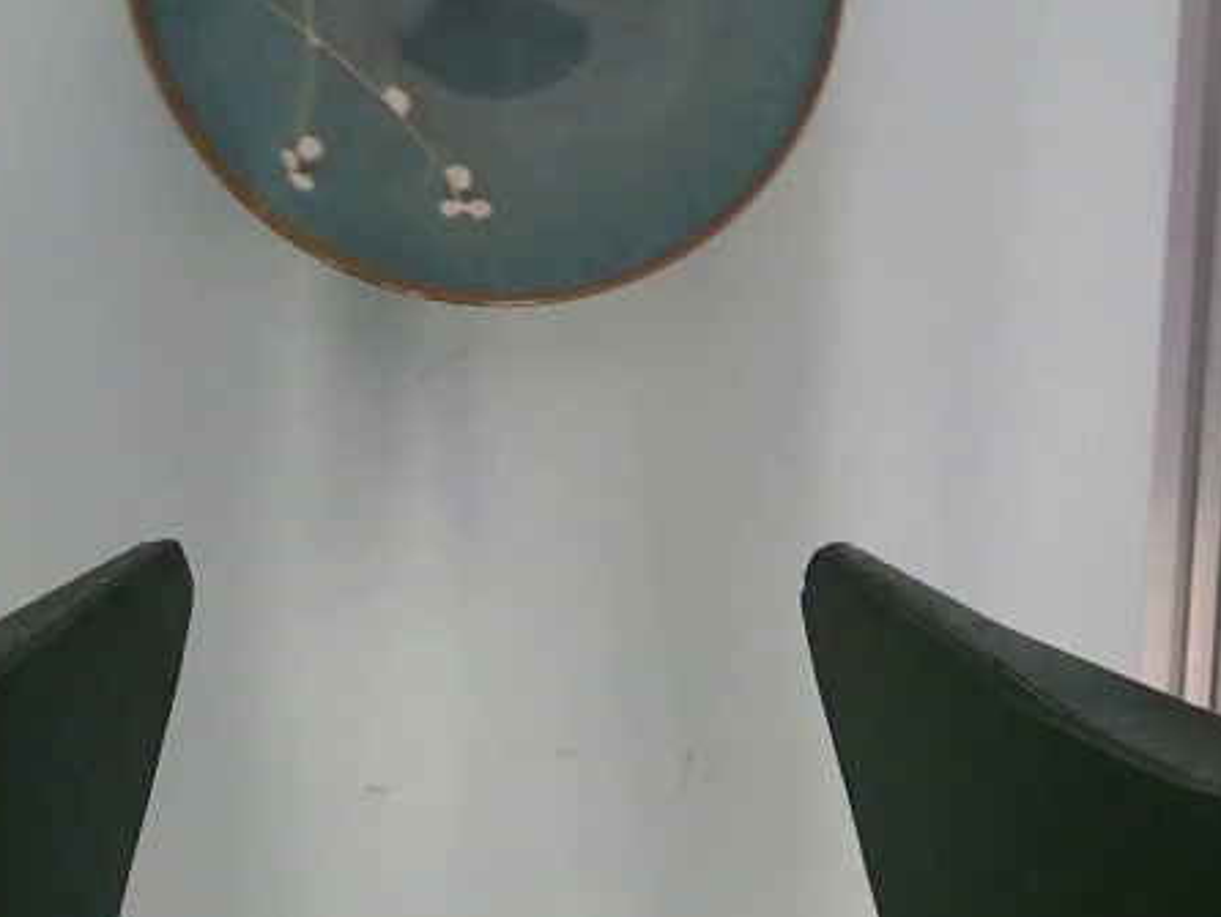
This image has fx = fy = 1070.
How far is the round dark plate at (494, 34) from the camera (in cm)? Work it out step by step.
True span ≈ 20.6 cm
Edges: (143, 39), (833, 39)
Span in pixels = 833 − 143 = 690 px
Depth = focal length × true span ÷ span in pixels = 1070 × 20.6 ÷ 690 = 31.9 cm
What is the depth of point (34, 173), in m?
0.33
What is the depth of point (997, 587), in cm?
37.7
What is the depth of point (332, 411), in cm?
34.5
